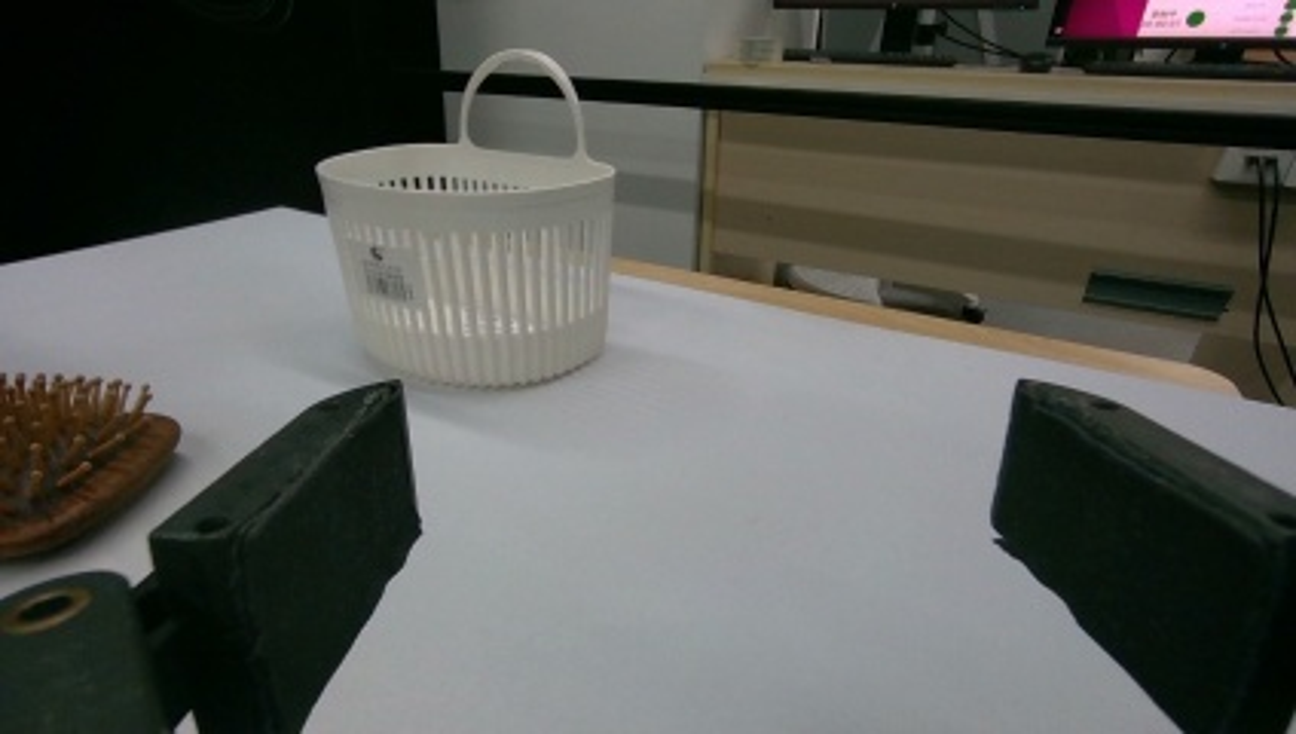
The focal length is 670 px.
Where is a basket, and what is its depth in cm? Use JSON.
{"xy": [469, 224], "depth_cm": 29.4}
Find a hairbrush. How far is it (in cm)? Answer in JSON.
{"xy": [87, 448], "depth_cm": 24.4}
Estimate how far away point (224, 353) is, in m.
0.370
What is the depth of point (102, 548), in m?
0.228
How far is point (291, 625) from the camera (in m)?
0.066
